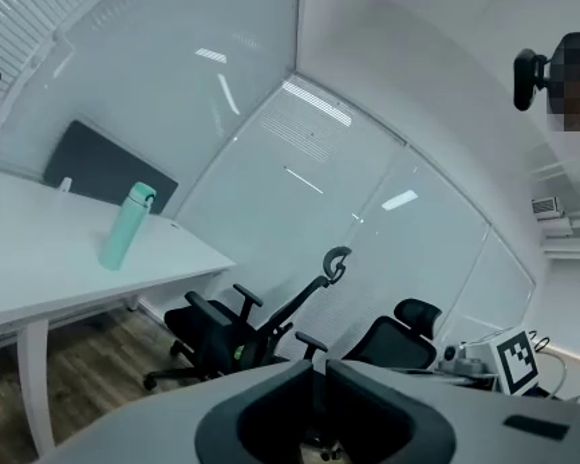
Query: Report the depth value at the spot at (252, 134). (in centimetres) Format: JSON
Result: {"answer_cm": 157.9}
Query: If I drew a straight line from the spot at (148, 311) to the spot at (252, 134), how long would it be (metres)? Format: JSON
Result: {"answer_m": 1.632}
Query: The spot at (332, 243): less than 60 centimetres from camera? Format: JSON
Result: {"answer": false}
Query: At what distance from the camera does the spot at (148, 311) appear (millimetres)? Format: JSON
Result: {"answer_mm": 1429}
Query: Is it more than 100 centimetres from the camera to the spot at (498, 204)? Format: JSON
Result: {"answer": true}
